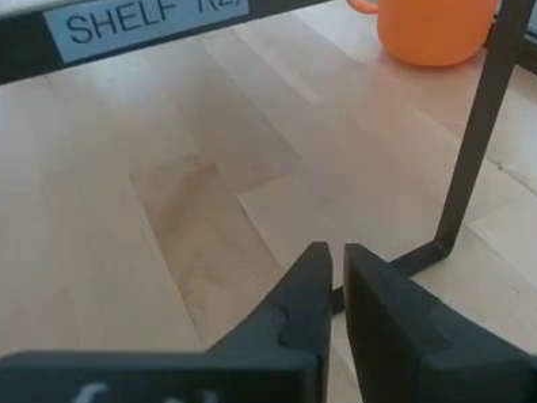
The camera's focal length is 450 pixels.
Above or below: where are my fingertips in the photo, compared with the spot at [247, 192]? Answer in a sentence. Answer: The fingertips appear below the spot at [247, 192] in the photo.
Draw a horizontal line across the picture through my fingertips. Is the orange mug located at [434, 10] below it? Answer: No.
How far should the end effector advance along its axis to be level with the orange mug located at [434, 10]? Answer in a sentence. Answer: Moving straight along its axis, the tool tip reaches the level of the orange mug located at [434, 10] after 23.6 centimeters.
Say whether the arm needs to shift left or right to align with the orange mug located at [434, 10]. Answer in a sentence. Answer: Compared with the jaws, the orange mug located at [434, 10] is off to the right.
